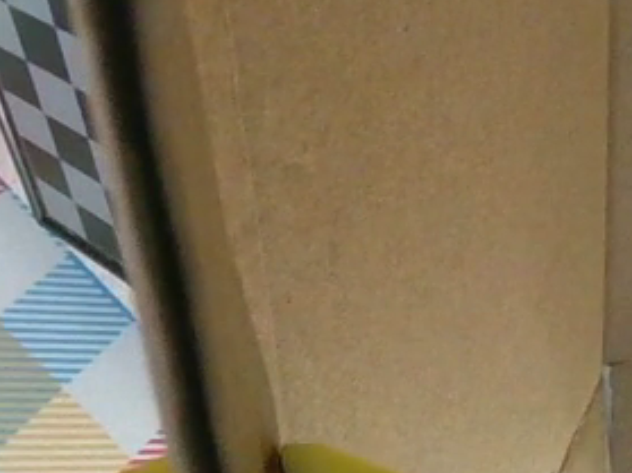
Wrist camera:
Q1. Find which of the cardboard @ (440,14) and the spot at (300,173) lies farther from the camera.
A1. cardboard @ (440,14)

Q2. Of the spot at (574,220) and the spot at (23,347), which has the smaller depth?
A2. spot at (574,220)

Q3. Tell me the distance between the camera and the spot at (524,374). In mm, please.
A3. 197

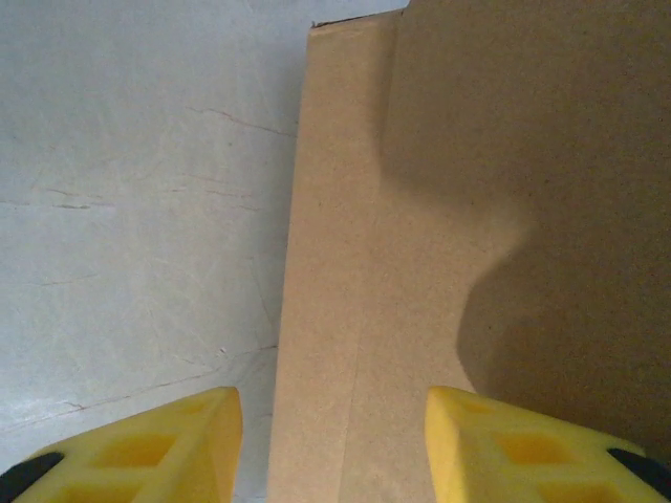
Q4. Of the cardboard panel @ (419,210) and the spot at (536,246), which has the smaller depth?
A4. spot at (536,246)

Q5. Tell me the distance between the camera and the spot at (370,280). In mm, please.
A5. 116

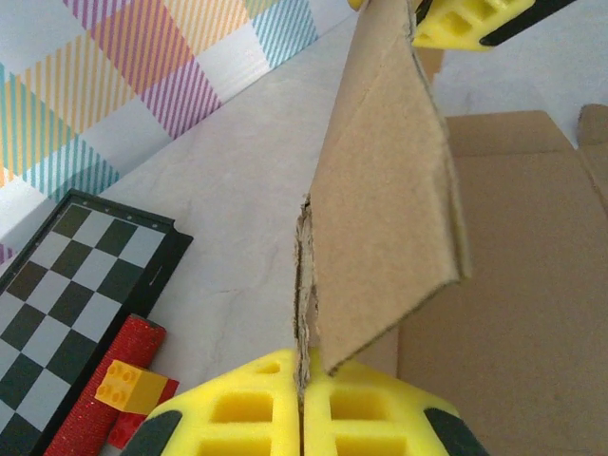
Q6. Of the spot at (294,202) and the small yellow brick @ (131,385), which has the smaller depth?
A6. small yellow brick @ (131,385)

Q7. Tell me the distance between the camera and the red block @ (128,342). In mm, please.
A7. 338

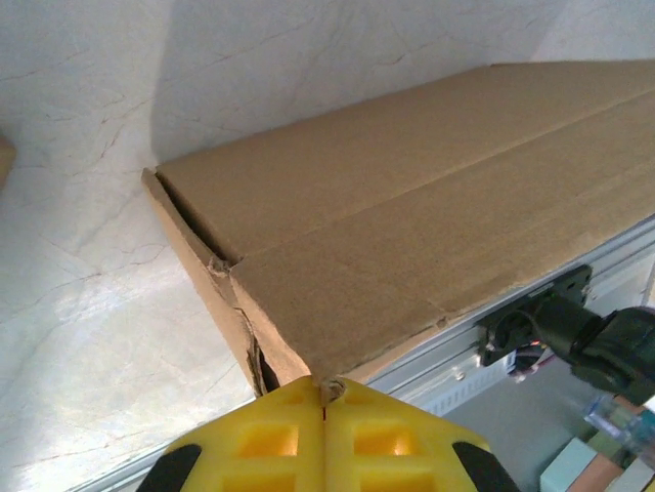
Q8. Of the spot at (596,393) and the box @ (409,226), which has the smaller depth?
A8. box @ (409,226)

Q9. Tell me the distance between the camera and the spot at (184,103). In mm, please.
A9. 229

